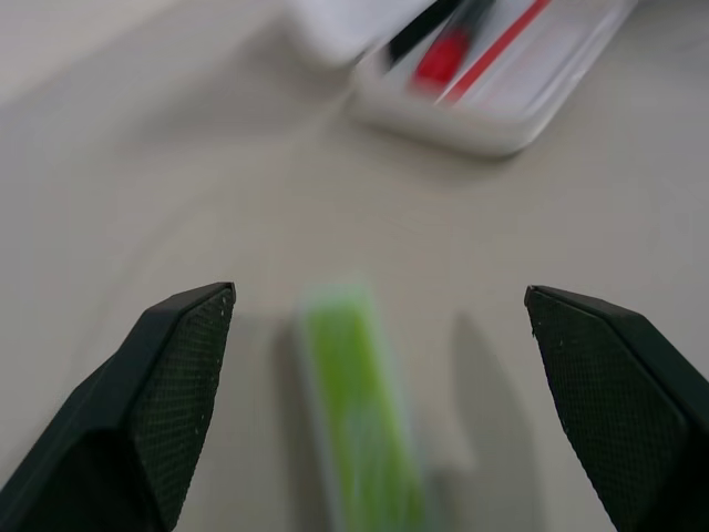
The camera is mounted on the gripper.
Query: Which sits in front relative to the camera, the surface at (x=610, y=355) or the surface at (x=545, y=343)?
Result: The surface at (x=610, y=355)
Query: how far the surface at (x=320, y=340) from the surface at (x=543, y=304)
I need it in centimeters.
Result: 6.4 cm
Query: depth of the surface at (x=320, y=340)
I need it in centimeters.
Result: 13.1 cm
